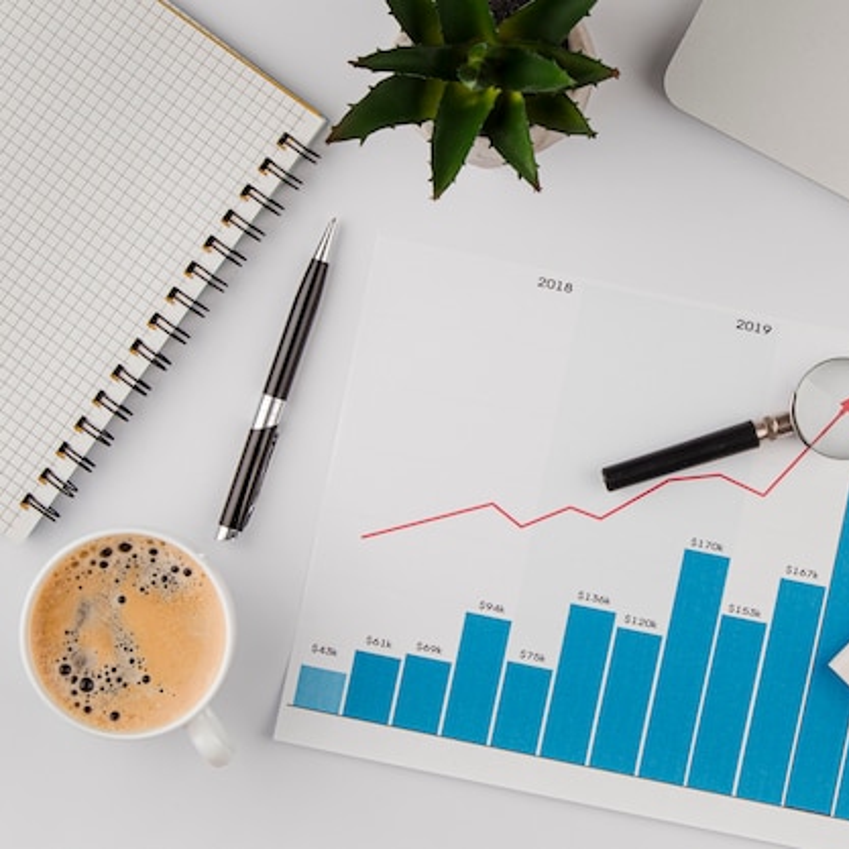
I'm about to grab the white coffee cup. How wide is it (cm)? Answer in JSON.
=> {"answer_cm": 8.4}
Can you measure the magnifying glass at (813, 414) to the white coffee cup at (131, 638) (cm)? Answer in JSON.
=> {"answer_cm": 28.8}
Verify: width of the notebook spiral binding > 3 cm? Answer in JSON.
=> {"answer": false}
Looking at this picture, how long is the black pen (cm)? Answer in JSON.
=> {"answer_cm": 13.7}
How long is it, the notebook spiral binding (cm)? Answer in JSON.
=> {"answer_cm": 18.4}
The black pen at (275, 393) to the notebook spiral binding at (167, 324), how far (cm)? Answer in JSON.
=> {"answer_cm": 5.2}
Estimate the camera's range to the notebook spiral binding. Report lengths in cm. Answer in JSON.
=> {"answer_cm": 80.2}
